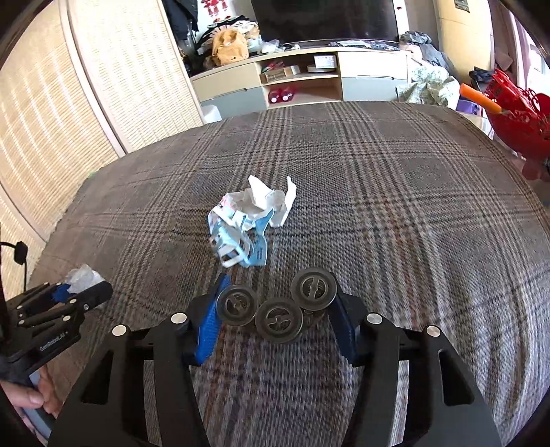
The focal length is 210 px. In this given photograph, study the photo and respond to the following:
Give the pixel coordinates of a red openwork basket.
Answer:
(519,117)

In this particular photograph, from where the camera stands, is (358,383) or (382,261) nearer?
(358,383)

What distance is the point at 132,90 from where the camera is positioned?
1.738 ft

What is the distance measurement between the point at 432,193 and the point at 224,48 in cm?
145.8

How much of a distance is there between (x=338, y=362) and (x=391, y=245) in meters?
0.088

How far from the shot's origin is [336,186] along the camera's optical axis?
0.186m

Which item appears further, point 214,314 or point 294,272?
point 294,272

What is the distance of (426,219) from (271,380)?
162 mm

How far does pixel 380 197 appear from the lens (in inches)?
6.55

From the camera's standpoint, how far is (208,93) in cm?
118.2

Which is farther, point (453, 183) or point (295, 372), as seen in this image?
point (453, 183)

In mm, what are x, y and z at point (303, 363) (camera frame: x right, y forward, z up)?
(16, 100, -77)

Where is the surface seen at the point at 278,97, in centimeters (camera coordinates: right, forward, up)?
(3.1, 127.7, 89.1)

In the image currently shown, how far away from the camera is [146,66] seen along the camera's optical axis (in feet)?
1.788

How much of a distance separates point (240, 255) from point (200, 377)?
0.088 meters

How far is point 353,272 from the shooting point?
0.427 feet

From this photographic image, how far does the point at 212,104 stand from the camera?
1242 millimetres

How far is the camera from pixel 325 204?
0.574ft
